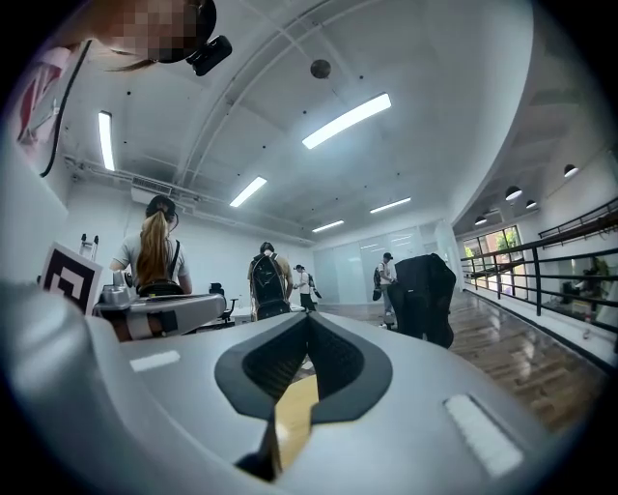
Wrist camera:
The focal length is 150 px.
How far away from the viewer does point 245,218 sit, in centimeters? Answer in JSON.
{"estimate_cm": 403.6}
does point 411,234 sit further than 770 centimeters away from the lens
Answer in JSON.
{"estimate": false}
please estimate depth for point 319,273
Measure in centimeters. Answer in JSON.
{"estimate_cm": 561.8}
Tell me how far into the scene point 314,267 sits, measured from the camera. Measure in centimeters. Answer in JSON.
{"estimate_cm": 584.9}
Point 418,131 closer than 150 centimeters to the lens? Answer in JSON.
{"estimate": false}
